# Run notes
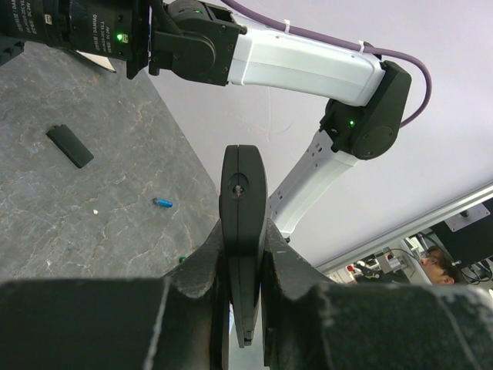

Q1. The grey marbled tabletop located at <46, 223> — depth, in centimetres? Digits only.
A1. 30.6

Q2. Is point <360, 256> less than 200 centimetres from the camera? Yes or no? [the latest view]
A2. yes

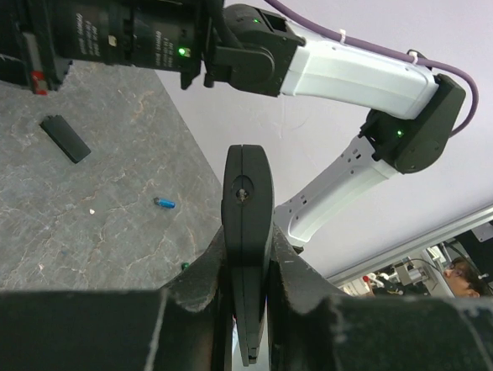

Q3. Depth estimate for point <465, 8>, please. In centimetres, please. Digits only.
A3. 70.3

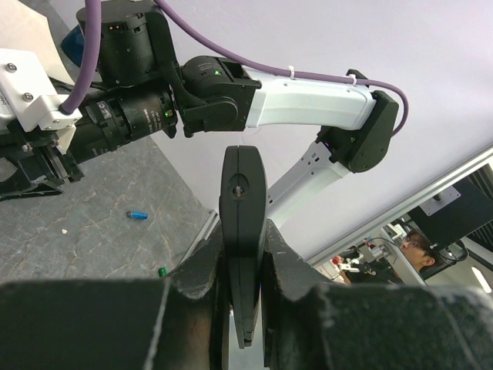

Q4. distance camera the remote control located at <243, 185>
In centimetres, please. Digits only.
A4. 9.0

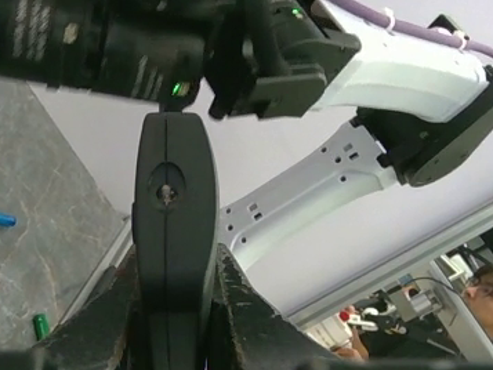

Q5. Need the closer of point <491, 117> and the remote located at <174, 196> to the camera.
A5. remote located at <174, 196>

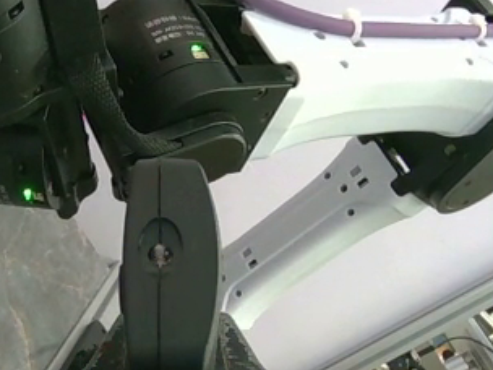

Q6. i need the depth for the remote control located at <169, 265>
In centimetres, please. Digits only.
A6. 8.6

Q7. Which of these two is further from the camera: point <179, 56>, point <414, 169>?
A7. point <414, 169>

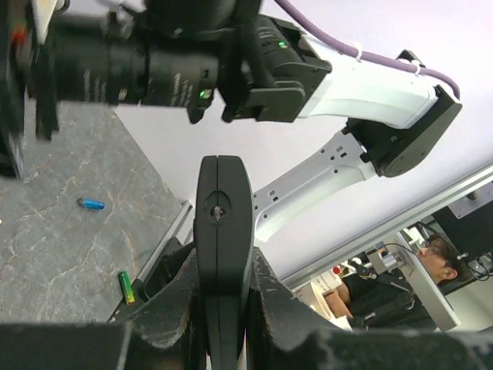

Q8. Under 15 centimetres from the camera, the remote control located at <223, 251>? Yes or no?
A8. yes

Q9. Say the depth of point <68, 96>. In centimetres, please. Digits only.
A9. 23.5

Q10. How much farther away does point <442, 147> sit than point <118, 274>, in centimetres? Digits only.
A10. 35.4

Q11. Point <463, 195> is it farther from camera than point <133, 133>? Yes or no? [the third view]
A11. yes

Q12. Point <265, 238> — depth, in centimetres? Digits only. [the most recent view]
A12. 52.5

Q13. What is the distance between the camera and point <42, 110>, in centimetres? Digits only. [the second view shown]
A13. 38.9

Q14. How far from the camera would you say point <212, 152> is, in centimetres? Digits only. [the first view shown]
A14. 84.6

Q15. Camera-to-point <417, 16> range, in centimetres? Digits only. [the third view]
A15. 74.7

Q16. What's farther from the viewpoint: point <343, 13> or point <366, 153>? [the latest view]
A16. point <343, 13>

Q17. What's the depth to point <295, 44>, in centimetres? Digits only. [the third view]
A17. 77.9

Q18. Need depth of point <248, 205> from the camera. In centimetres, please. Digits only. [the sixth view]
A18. 9.0

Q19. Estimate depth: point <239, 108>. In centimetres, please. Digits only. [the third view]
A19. 31.8

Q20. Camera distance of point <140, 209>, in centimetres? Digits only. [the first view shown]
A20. 46.4

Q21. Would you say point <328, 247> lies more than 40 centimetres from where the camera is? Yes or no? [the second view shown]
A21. yes

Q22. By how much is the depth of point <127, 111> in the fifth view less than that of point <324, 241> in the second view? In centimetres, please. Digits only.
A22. 61.5

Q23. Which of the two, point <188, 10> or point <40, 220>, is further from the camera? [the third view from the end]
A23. point <40, 220>

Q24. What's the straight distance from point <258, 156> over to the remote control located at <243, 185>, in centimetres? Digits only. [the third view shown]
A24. 1.1

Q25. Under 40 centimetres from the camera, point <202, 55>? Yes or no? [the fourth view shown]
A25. yes

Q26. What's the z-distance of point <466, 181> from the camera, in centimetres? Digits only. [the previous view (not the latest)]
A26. 43.4

